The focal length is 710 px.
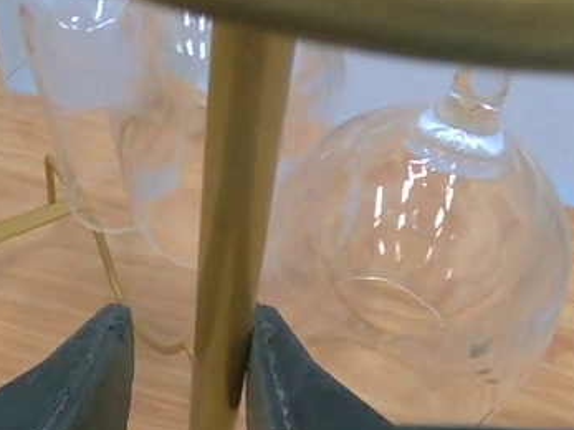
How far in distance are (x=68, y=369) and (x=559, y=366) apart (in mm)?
399

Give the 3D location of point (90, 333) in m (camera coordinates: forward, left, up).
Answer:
(0.122, 0.035, -0.021)

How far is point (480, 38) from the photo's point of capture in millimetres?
59

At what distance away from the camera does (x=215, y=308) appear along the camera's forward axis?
0.360 feet

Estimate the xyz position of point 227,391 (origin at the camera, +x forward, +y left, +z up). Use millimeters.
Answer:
(124, 11, -31)

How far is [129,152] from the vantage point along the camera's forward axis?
0.243 meters

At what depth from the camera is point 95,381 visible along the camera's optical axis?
105 millimetres

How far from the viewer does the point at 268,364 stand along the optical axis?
4.19 inches

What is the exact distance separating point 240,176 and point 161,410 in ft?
1.012

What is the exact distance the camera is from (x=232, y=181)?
94mm

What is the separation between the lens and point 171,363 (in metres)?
0.395

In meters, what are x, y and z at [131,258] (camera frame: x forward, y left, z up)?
(0.432, 0.097, -0.027)

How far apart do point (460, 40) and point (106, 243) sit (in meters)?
0.398

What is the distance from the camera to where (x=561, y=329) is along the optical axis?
0.465 meters

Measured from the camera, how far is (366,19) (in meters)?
0.058
